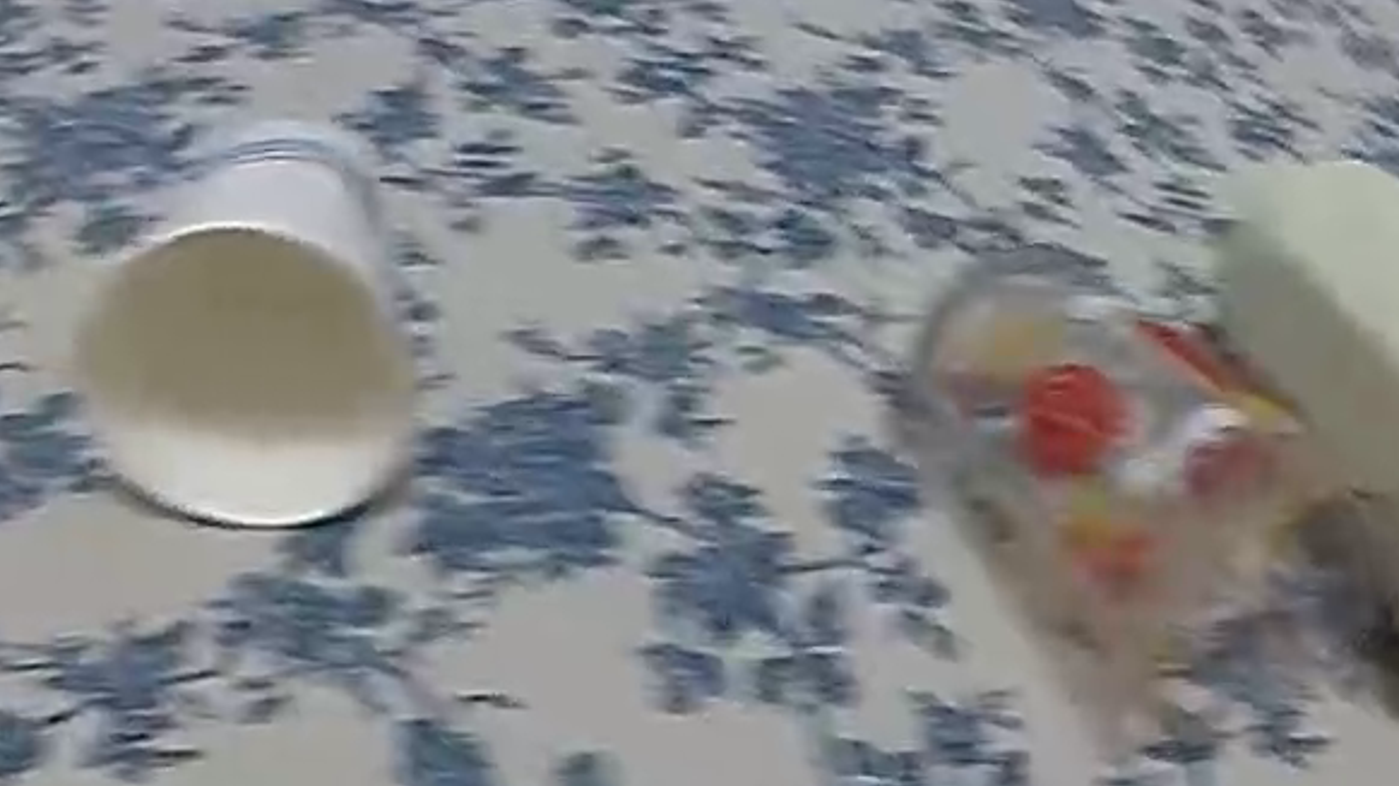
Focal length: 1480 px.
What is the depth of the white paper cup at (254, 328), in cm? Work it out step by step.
Actual span ≈ 6.7 cm
Edge pixels: (73, 362), (394, 303)
Span in the image = sqrt((394 - 73)^2 + (362 - 303)^2) = 326 px
Distance = focal length * actual span / span in the image = 1480 * 6.7 / 326 = 30.4 cm
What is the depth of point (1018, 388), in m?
0.289
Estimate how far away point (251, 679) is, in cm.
28.6
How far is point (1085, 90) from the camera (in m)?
0.495
